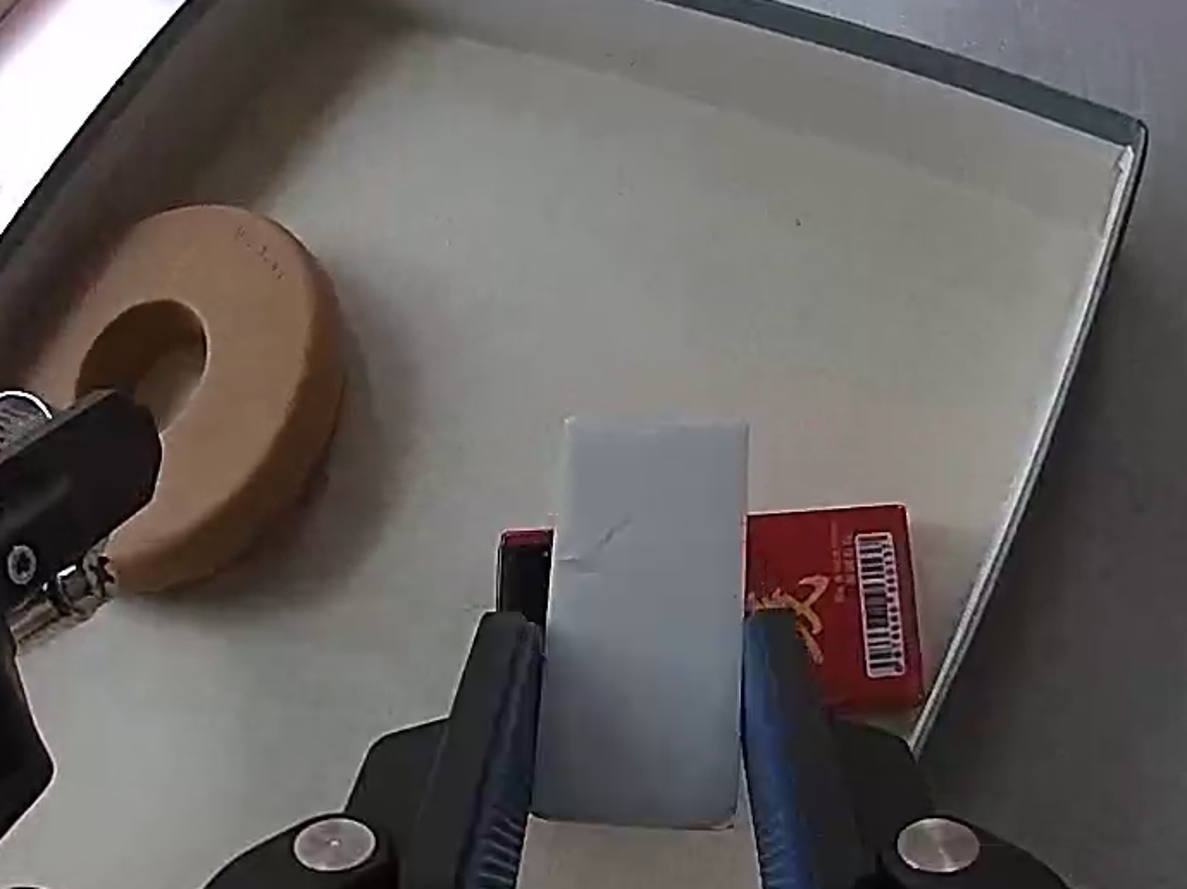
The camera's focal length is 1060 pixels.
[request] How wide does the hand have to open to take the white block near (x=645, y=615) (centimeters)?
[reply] Approximately 2.3 cm.
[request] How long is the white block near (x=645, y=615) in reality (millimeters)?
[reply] Approximately 48 mm.
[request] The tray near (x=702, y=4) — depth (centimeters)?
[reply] Approximately 20.1 cm.
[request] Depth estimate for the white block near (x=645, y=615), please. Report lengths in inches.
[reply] Approximately 4.7 in.
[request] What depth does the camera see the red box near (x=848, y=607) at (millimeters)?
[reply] Approximately 163 mm.
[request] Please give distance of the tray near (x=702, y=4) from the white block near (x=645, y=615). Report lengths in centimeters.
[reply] Approximately 12.9 cm.
